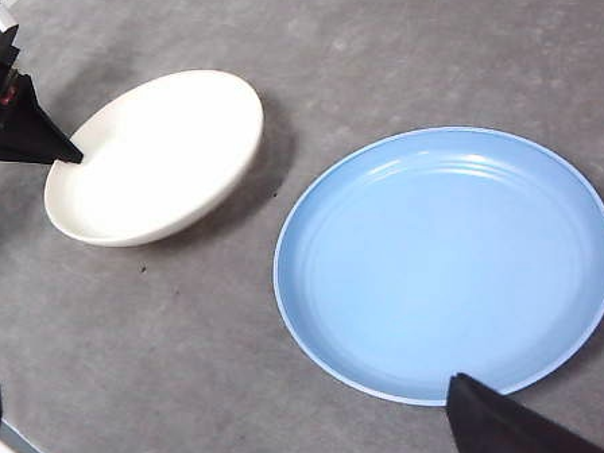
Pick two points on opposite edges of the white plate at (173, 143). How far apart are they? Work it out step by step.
Actual size ≈ 19.4 cm
Edge pixels: (56, 226), (255, 93)
Size in pixels = √((255 - 56)² + (226 - 93)²) = 239 px
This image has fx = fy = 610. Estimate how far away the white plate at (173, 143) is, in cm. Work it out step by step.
Depth = focal length × actual size / size in pixels = 610 × 19.4 / 239 = 49.5 cm
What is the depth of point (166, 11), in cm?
67.5
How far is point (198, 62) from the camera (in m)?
0.603
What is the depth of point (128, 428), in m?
0.417
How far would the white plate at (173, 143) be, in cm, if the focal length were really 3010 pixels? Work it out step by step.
Depth = focal length × actual size / size in pixels = 3010 × 19.4 / 239 = 244.3 cm
